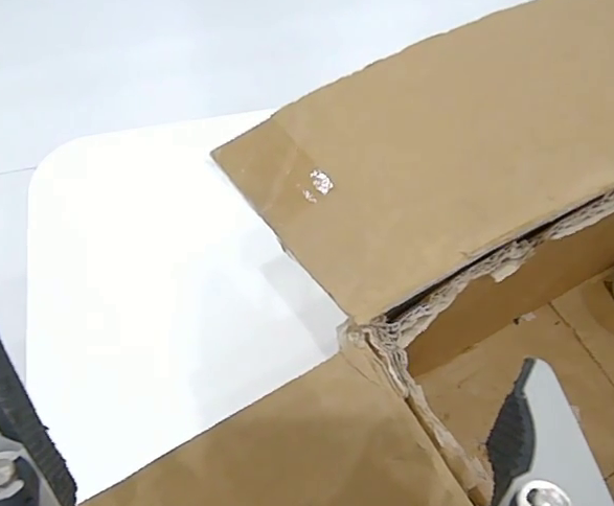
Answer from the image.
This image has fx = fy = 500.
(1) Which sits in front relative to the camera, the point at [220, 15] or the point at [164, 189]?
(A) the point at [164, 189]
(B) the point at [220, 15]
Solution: (A) the point at [164, 189]
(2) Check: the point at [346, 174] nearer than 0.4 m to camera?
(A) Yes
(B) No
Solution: (A) Yes
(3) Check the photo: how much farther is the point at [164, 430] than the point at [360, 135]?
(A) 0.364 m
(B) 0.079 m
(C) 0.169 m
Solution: (B) 0.079 m
